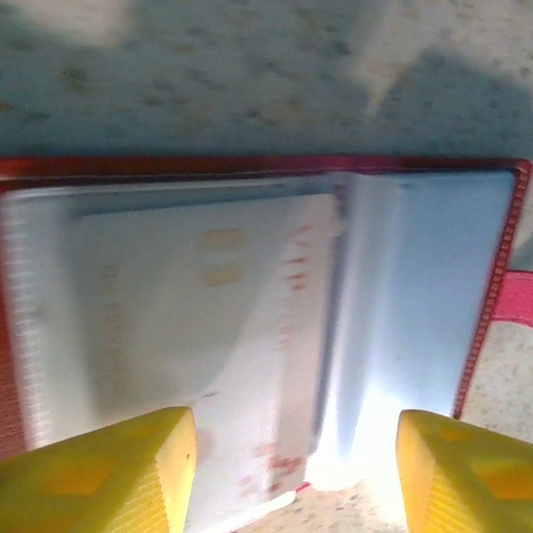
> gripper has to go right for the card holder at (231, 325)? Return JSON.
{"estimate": false}
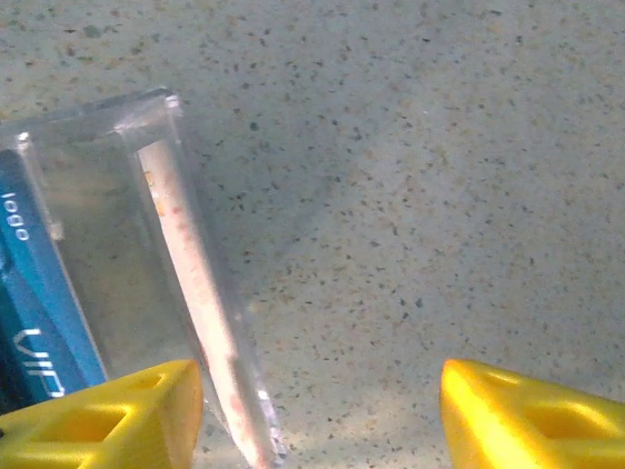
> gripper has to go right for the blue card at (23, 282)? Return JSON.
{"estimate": false}
